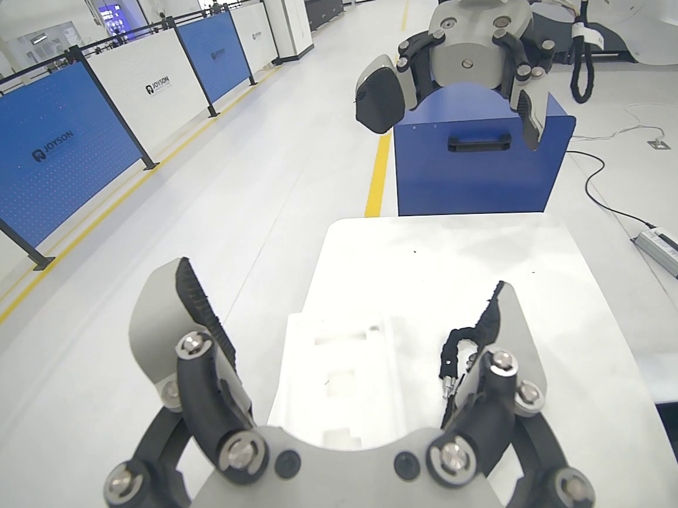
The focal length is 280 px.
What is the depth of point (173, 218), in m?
2.179
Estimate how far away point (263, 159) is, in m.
2.632
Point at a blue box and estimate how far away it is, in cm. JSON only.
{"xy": [437, 180], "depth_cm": 76.0}
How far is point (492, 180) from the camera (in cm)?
73.2
